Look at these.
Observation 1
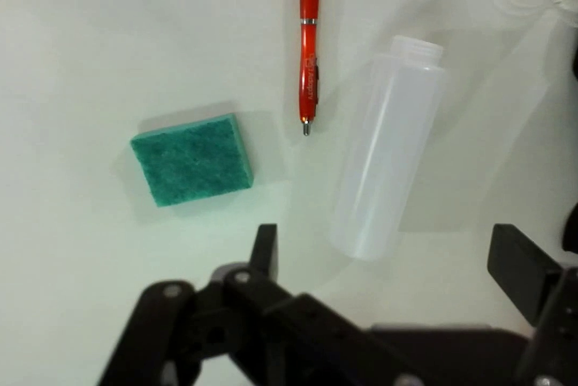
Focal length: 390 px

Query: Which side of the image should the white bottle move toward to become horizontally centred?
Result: Left.
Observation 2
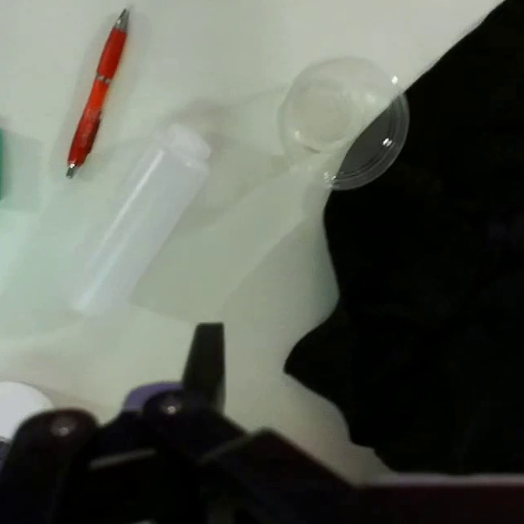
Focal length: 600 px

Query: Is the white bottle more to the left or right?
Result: Left.
